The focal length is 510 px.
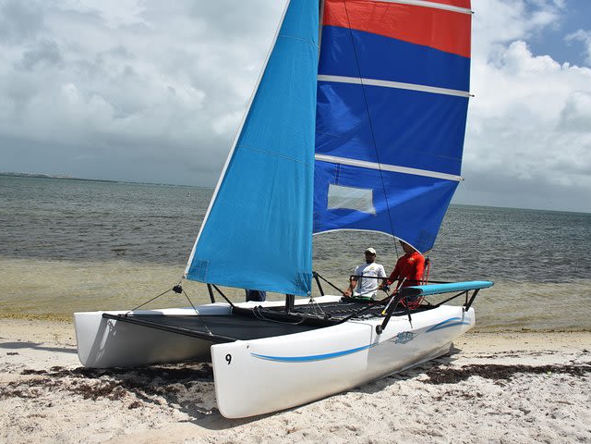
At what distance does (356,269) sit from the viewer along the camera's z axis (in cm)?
754

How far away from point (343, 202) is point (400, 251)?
58.9 ft

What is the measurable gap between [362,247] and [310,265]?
17.9 metres

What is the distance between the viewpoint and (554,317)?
10.2 metres

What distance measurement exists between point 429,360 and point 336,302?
1.45 meters

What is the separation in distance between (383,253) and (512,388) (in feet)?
52.6

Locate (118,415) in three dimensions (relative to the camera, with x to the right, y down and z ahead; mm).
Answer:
(-1432, 1567, 4095)

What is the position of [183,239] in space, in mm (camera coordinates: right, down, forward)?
(-4857, 741, 21898)

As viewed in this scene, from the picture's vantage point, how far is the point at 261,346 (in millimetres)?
4023

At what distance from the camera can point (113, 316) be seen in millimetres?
4915

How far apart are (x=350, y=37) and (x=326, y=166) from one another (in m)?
1.63

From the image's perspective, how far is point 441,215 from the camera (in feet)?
23.3

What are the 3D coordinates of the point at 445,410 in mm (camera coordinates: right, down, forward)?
(1342, 1680, 4526)

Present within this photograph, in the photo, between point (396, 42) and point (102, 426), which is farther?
point (396, 42)

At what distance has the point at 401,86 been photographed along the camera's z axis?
6.70m

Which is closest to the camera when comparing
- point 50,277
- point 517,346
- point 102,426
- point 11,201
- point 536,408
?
point 102,426

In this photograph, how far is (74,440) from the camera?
3.64 meters

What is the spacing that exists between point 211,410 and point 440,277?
38.4 ft

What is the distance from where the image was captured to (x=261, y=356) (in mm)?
4011

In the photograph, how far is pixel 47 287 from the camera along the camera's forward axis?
1058cm

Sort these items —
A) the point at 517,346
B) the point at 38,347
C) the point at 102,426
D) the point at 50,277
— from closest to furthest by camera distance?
the point at 102,426, the point at 38,347, the point at 517,346, the point at 50,277

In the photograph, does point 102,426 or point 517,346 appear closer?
point 102,426
